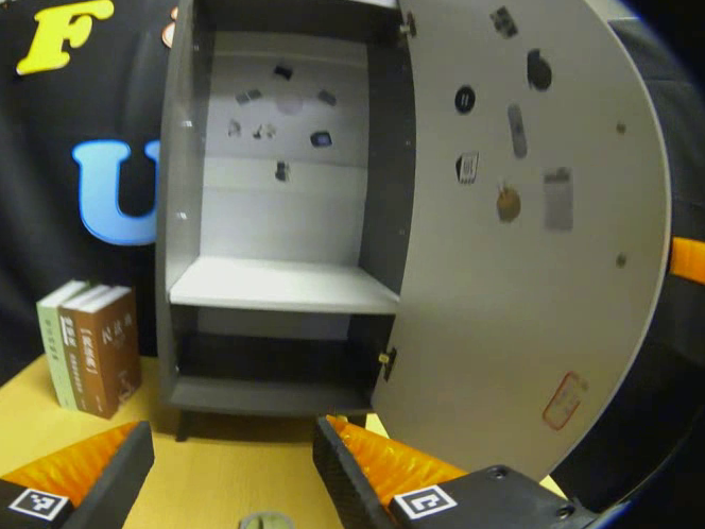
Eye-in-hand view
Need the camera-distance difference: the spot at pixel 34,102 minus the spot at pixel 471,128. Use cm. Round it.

About 15 centimeters.

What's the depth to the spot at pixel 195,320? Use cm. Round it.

That's 69 centimeters.

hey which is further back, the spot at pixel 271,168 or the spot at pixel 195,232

The spot at pixel 271,168, it's more distant.

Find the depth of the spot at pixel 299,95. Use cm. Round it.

The spot at pixel 299,95 sits about 68 centimeters away.

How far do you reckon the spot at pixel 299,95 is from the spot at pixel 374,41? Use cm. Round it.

My estimate is 24 centimeters.

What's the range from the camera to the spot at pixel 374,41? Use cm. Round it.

64 centimeters from the camera.

